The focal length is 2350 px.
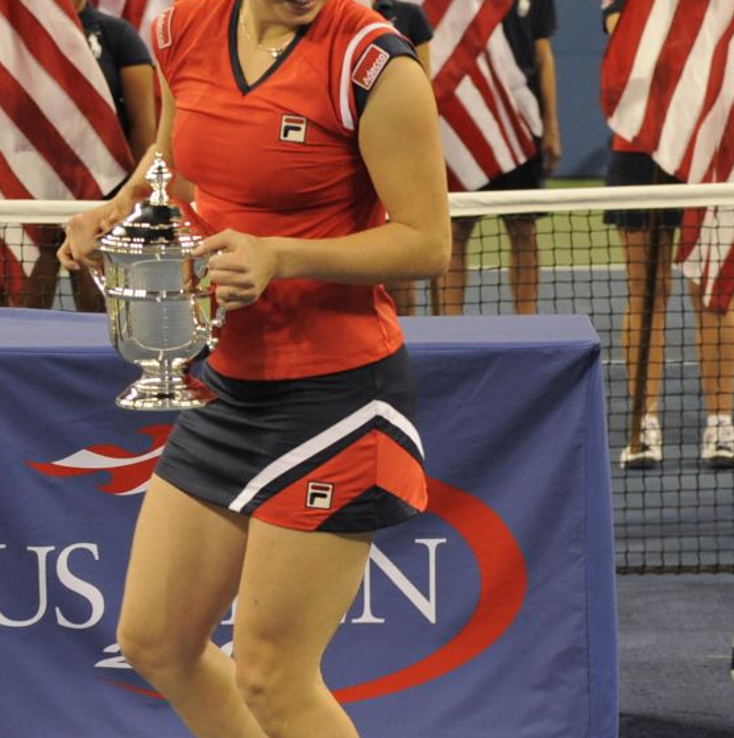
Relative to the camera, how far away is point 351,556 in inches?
173

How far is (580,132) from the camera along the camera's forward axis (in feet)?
64.5

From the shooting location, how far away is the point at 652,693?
21.1 feet

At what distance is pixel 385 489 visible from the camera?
440 centimetres

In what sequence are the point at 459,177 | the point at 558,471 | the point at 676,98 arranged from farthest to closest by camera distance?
the point at 459,177 → the point at 676,98 → the point at 558,471

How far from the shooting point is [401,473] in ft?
14.5

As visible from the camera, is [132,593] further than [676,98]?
No

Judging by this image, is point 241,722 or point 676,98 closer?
point 241,722

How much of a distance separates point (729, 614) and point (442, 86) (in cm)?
371

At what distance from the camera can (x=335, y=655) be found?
5890 millimetres

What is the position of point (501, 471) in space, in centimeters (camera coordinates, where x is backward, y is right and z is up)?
(-580, 33, -25)

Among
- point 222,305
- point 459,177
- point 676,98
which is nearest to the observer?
point 222,305

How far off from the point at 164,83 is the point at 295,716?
1230 mm

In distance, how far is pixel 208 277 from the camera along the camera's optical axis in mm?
4052

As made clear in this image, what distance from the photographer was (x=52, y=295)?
27.0 feet

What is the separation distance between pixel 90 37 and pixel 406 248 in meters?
5.17

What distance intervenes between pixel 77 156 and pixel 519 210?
7.07 feet

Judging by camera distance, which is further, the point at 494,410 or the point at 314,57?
the point at 494,410

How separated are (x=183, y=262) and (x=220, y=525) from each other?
51 cm

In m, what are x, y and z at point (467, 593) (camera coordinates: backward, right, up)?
(-5.84, 0.25, -0.56)

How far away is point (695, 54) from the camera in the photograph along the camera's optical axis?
833 centimetres

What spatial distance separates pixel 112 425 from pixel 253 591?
155 cm

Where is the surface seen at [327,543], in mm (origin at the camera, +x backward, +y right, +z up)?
(-4360, -73, -324)
